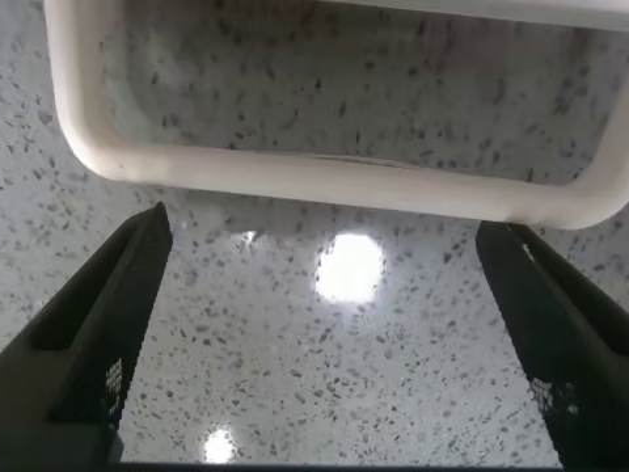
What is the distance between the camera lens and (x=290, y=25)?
0.437ft

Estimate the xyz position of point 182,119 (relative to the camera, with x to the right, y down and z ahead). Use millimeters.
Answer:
(-45, -39, 142)

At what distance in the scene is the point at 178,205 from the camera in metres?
0.153

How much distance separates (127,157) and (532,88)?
0.125 metres

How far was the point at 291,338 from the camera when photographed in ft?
0.567

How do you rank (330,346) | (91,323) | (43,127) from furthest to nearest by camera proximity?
(330,346) → (43,127) → (91,323)

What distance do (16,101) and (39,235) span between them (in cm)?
4.9

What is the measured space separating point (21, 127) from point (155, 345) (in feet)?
0.316

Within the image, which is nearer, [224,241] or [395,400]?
[224,241]

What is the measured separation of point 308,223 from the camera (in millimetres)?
155

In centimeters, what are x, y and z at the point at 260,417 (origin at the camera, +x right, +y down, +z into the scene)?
(-2.4, 8.1, 18.8)

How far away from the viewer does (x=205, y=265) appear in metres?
0.161

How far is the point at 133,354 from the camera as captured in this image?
96mm

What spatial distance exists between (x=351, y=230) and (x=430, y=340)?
57mm

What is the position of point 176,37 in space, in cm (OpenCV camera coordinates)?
(-4.4, -6.3, 13.4)

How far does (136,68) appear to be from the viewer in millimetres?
137

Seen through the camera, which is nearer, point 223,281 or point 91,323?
point 91,323

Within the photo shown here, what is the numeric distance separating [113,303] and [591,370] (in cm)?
9.1

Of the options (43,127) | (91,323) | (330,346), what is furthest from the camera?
(330,346)

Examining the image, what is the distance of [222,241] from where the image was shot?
0.518 feet

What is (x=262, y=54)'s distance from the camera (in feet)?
0.446

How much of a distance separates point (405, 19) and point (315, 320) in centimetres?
11.1

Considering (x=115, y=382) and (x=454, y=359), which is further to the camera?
(x=454, y=359)
